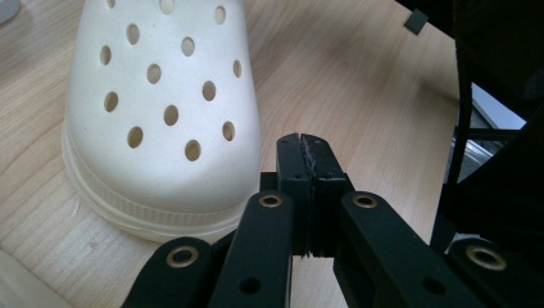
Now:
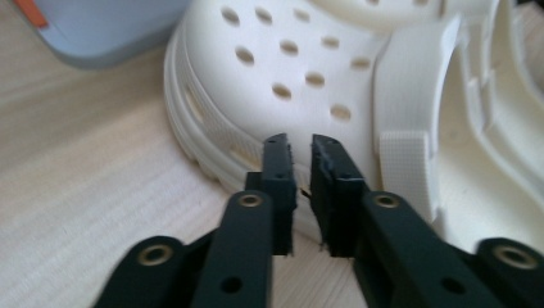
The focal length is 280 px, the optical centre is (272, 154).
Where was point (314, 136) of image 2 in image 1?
moved
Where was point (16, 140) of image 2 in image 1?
out of view
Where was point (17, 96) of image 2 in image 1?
out of view
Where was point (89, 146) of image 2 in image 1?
out of view
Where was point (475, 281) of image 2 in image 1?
on the gripper
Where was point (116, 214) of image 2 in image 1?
out of view
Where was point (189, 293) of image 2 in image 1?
on the gripper
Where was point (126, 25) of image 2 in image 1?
out of view
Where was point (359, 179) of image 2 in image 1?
on the gripper
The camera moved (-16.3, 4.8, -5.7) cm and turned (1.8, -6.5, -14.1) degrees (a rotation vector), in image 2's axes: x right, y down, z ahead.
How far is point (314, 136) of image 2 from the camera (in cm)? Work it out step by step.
Same point in image 1: it moved, so can't triangulate
Depth by eye ≈ 10.6 cm
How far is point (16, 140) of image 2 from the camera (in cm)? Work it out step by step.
Same point in image 1: out of view, so can't triangulate
Depth by eye ≈ 14.5 cm
